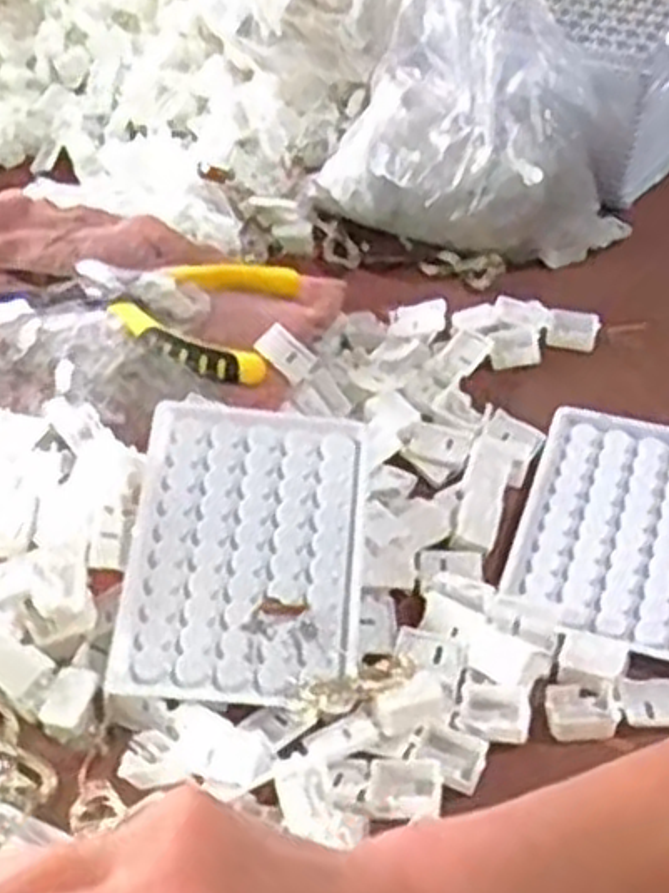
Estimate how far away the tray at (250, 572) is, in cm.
46.8
